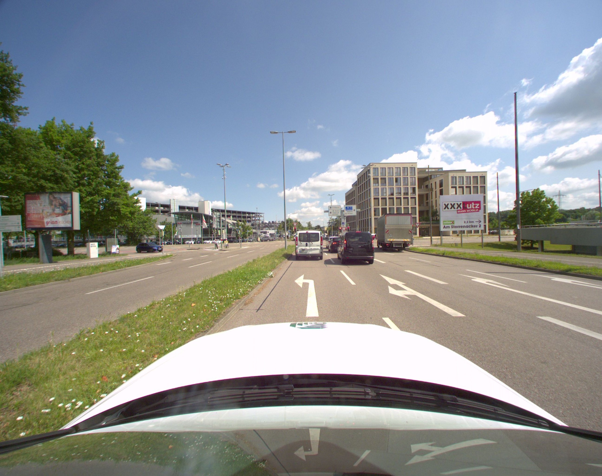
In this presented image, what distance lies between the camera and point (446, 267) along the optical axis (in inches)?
432

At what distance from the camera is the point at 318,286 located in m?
6.95

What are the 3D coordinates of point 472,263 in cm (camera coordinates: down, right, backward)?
(144, 913, -1228)

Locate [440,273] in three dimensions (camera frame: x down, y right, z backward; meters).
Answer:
(1.49, 5.51, -9.15)

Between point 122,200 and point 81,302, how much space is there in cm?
2822

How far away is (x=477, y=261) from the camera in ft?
44.0

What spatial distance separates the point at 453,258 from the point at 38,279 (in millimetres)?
22423

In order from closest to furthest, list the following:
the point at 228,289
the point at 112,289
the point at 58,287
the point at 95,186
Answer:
the point at 228,289 → the point at 112,289 → the point at 58,287 → the point at 95,186

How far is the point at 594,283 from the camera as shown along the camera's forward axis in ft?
23.3

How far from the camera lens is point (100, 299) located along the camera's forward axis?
6123 millimetres

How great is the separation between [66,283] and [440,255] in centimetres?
2203

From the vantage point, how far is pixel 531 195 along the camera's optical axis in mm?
32202

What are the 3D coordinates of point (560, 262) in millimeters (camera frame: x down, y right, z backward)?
(1142, 11697, -10318)

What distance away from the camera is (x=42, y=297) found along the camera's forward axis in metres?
6.87

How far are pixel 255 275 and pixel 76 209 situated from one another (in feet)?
61.2

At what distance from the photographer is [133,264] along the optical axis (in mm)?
14737

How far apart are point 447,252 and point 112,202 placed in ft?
114

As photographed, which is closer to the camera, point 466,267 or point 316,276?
point 316,276

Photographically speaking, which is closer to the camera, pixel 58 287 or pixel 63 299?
pixel 63 299

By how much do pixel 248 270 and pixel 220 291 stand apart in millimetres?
2992

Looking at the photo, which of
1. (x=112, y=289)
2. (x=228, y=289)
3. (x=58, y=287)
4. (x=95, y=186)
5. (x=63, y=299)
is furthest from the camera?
(x=95, y=186)

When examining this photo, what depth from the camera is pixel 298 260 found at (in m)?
15.0

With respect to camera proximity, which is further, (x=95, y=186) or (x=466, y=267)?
(x=95, y=186)
